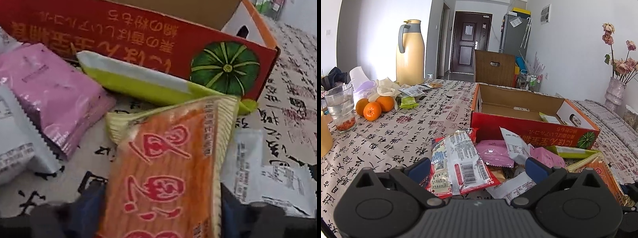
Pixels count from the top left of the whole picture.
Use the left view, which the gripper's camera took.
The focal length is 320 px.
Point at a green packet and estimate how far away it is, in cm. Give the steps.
Pixel: (139, 80)
Edges: (142, 100), (151, 69)
Apparent size = sqrt((151 - 142)**2 + (100 - 69)**2) = 32 px
True size ~ 2.3 cm
Distance = focal length * true size / apparent size = 320 * 2.3 / 32 = 23.0 cm
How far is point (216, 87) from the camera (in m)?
0.27
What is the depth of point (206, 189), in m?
0.12
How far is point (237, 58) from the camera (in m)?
0.25
